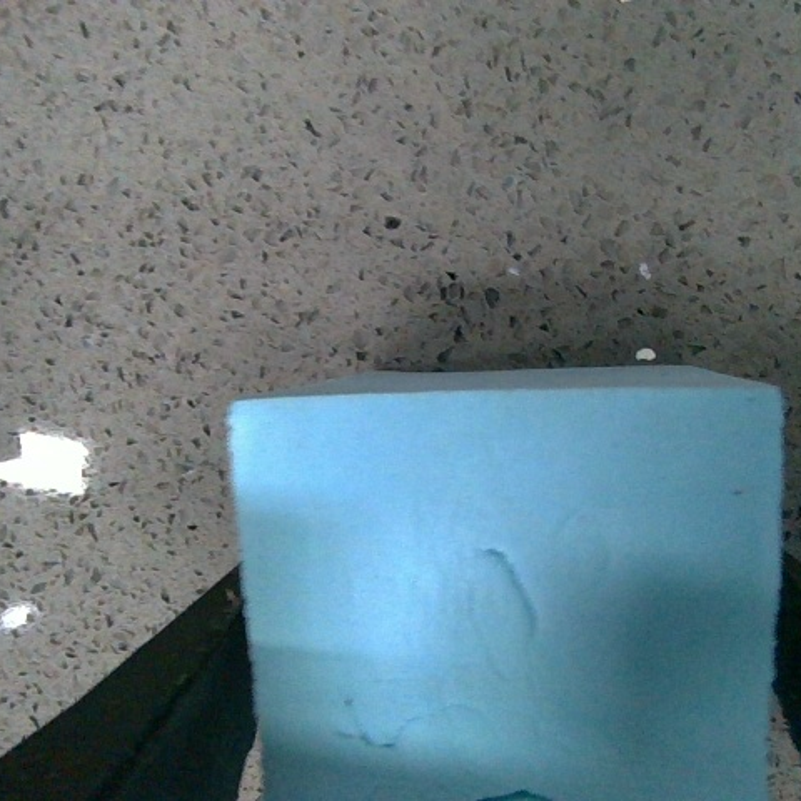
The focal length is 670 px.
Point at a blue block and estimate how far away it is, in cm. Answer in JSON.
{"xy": [511, 574], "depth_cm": 6.8}
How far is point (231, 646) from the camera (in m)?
0.08
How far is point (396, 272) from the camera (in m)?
0.12
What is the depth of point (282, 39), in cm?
12.4
